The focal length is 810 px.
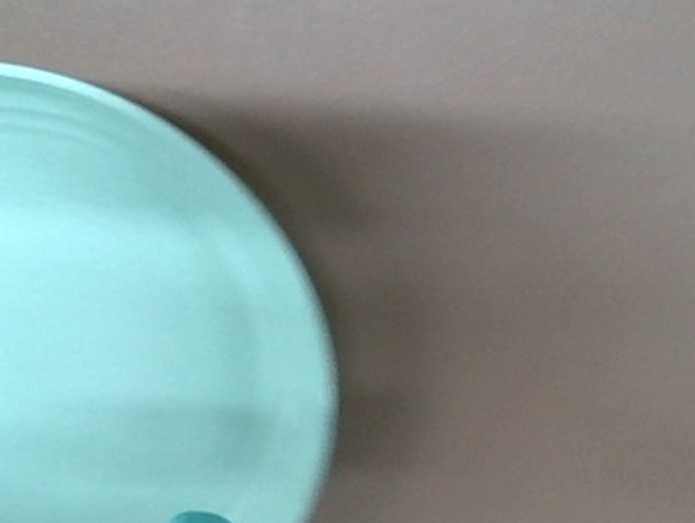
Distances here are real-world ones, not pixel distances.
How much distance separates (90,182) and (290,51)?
0.230ft

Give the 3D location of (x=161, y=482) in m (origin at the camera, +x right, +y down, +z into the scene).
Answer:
(-0.063, 0.075, 0.265)

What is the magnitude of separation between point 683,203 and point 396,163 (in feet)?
0.292

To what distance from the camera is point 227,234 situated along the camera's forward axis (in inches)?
9.27

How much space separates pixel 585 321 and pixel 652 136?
0.198 feet

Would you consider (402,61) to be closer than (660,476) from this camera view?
Yes

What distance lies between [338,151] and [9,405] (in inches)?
5.33

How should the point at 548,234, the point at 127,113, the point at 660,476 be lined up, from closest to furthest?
1. the point at 127,113
2. the point at 548,234
3. the point at 660,476

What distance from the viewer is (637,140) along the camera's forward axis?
0.250m

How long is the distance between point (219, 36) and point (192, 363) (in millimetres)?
101

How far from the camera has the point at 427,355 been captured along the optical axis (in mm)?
266

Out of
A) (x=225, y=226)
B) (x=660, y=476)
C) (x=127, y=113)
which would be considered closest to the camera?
(x=127, y=113)

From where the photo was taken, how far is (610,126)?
0.248 meters

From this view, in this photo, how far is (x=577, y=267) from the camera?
261 mm

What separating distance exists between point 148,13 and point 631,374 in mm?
190

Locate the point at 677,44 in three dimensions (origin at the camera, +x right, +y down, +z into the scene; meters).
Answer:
(0.093, -0.061, 0.243)

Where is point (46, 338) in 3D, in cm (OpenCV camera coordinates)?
(-9.6, 2.5, 25.0)

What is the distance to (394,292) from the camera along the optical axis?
259 millimetres

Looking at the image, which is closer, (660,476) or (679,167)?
(679,167)

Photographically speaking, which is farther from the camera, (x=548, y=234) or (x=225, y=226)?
(x=548, y=234)

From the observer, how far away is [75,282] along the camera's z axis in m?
0.245

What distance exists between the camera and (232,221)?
232mm

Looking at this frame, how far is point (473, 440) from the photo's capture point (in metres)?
0.276
